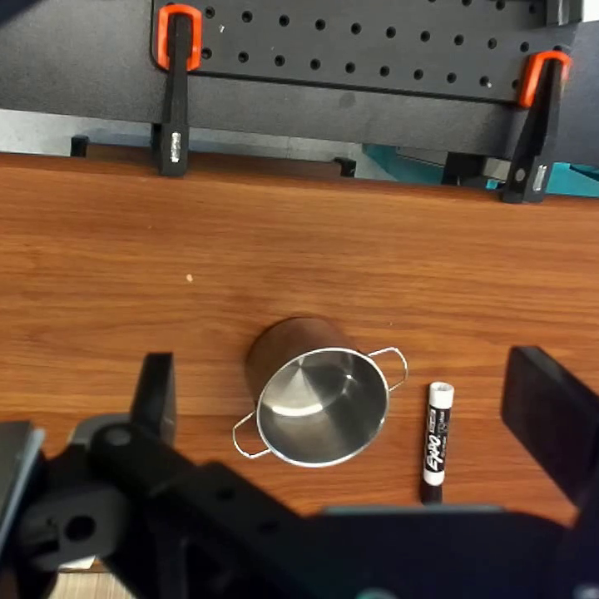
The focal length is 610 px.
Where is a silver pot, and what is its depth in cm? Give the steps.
Position in the image: (319, 388)
Opposite edges: (247, 381), (387, 408)
Apparent size = √((387 - 247)² + (408 - 381)²) = 143 px
Physical size ≈ 10.8 cm
Depth = focal length × physical size / apparent size = 610 × 10.8 / 143 = 46.1 cm
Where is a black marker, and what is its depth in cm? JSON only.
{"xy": [441, 392], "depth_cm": 51.2}
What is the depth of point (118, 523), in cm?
11.6
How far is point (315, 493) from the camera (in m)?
0.541
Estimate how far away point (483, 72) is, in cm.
43.8
